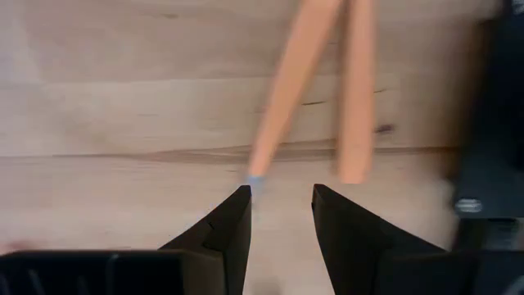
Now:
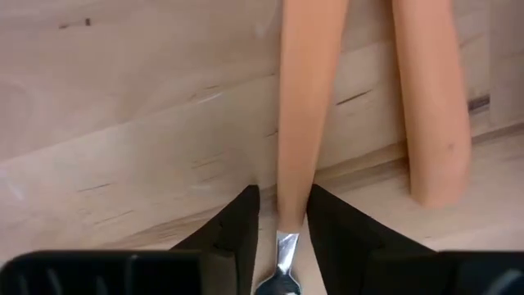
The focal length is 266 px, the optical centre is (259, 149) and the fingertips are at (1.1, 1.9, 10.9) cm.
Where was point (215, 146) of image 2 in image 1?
[224, 109]
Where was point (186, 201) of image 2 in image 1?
[196, 139]
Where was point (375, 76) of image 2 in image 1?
[331, 94]
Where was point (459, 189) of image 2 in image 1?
[360, 175]
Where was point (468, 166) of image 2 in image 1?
[370, 164]
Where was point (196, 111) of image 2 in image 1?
[220, 85]
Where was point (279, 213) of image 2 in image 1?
[251, 160]
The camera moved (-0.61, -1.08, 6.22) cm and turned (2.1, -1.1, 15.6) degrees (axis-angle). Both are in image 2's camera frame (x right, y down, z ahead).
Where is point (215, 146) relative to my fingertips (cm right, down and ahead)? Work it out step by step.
Same point in image 1: (224, 109)
Lens distortion: small
With the camera's turn undone = (224, 109) rotated by (-2.1, 1.1, -15.6) degrees = (221, 129)
Shift in y = 129 - 146 = -17 px
Pixels from centre = 129 - 149 = -20 px
Depth = (focal length · move down - pixels from centre · move ahead) / shift = (266 · (-1.08) - (-20) · 6.22) / (-17) = (-287.28 - (-124.4)) / (-17) = -162.88 / (-17) = 9.6 cm
Right of the camera = (x - centre x) · depth / focal length = (215 - 259) · 9.6 / 266 = -1.6 cm
Down from the camera = (y - centre y) · depth / focal length = (146 - 149) · 9.6 / 266 = -0.1 cm
Offset = (right, down, depth) - fingertips = (-1.6, -0.1, 9.6) - (1.1, 1.9, 10.9) = (-2.7, -2.0, -1.3) cm
Between the fingers? no
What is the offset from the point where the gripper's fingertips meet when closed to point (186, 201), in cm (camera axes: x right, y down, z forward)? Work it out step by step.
Same point in image 1: (196, 139)
Lens distortion: small
With the camera's turn undone = (196, 139) rotated by (-2.1, 1.1, -15.6) degrees = (202, 165)
Shift in y = 165 - 201 = -36 px
Pixels from centre = 165 - 149 = 16 px
Depth = (focal length · move down - pixels from centre · move ahead) / shift = (266 · (-1.08) - 16 · 6.22) / (-36) = (-287.28 - 99.52) / (-36) = -386.8 / (-36) = 10.7 cm
Right of the camera = (x - centre x) · depth / focal length = (186 - 259) · 10.7 / 266 = -2.9 cm
Down from the camera = (y - centre y) · depth / focal length = (201 - 149) · 10.7 / 266 = 2.1 cm
Offset = (right, down, depth) - fingertips = (-2.9, 2.1, 10.7) - (1.1, 1.9, 10.9) = (-4.0, 0.2, -0.2) cm
Between the fingers? maybe
